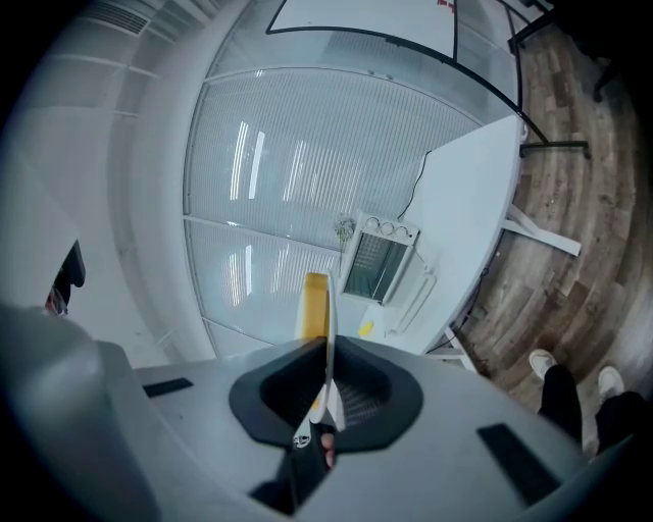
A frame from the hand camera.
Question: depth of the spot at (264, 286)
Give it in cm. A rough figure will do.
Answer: About 111 cm from the camera.

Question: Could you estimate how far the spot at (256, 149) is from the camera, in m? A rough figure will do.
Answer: Close to 0.76 m.

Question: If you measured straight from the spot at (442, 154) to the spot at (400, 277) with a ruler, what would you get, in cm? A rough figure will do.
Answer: Approximately 58 cm.

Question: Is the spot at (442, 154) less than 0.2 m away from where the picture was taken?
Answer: No

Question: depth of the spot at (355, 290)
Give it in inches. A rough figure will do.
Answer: 31 in, roughly.

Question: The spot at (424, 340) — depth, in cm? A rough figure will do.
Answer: Close to 40 cm.

